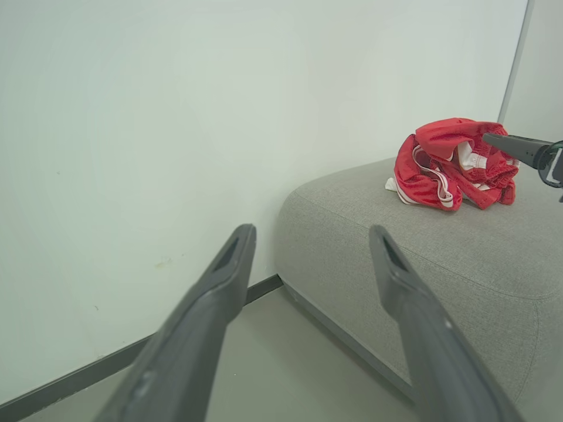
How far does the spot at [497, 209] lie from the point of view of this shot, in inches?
Its depth is about 19.0 in.

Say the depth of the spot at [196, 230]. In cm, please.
Approximately 62.9 cm.

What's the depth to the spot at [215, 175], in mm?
I'd say 612 mm.

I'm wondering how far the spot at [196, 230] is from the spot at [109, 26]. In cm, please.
Approximately 37.2 cm.

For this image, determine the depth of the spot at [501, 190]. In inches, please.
Close to 19.3 in.

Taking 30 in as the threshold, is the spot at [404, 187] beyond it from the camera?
Nope

